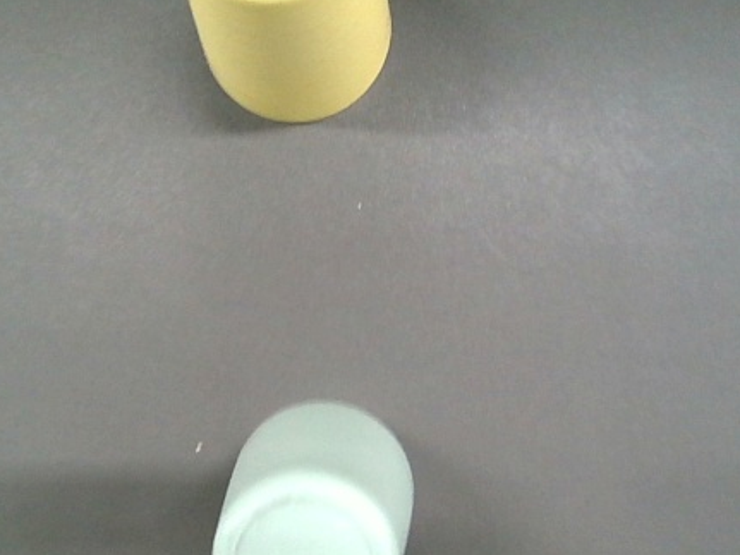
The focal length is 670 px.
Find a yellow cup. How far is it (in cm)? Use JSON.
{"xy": [289, 30], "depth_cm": 20.5}
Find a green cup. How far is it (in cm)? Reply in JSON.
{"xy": [313, 530], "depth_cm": 18.3}
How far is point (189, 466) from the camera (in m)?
0.281
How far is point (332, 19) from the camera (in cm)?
20.7
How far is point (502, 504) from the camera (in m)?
0.281
